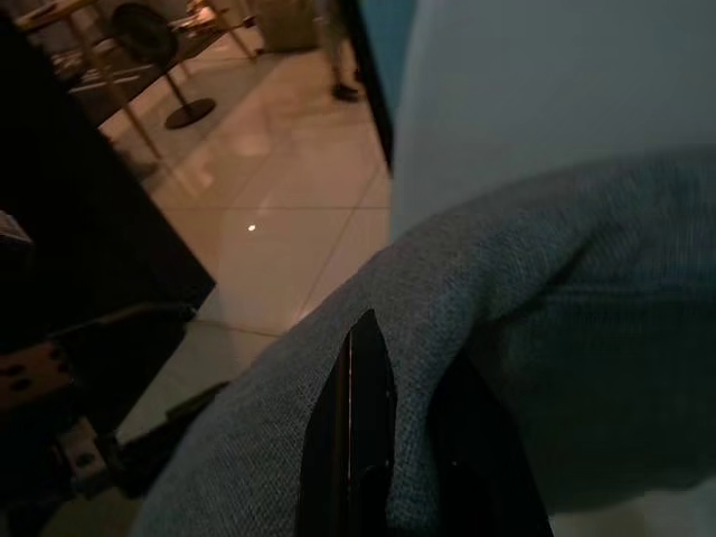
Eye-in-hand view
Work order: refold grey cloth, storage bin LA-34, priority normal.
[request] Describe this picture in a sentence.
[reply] Dark gripper fingers are holding or touching a piece of grey cloth in a dim room, with a shiny tiled floor behind.
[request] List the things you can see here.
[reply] Grey cloth, black gripper fingers, a pale surface, a tiled floor, a standing fan, table legs and part of a person's leg and foot.
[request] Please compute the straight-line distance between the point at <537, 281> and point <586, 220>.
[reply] approximately 0.9in
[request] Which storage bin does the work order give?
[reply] Bin LA-34
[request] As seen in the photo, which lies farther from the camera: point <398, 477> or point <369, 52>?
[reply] point <369, 52>
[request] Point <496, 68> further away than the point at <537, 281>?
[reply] yes
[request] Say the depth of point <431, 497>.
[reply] approximately 2.6in
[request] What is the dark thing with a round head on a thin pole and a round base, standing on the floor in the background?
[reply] It looks like a pedestal fan.
